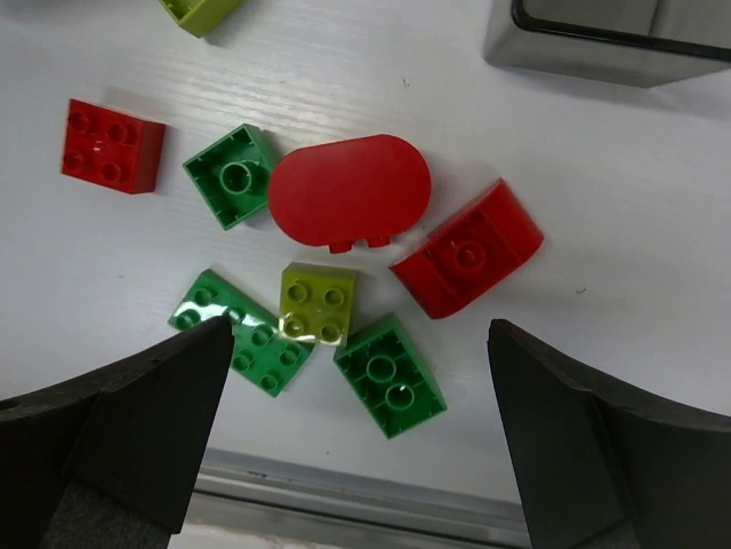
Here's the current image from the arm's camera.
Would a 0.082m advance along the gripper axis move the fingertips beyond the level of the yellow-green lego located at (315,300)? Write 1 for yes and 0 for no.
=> 1
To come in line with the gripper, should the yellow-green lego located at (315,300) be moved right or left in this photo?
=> Right
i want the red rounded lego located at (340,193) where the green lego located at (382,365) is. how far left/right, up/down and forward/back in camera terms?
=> Right: 0.016m, then down: 0.073m, then forward: 0.034m
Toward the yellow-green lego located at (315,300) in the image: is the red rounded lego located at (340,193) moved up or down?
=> Down
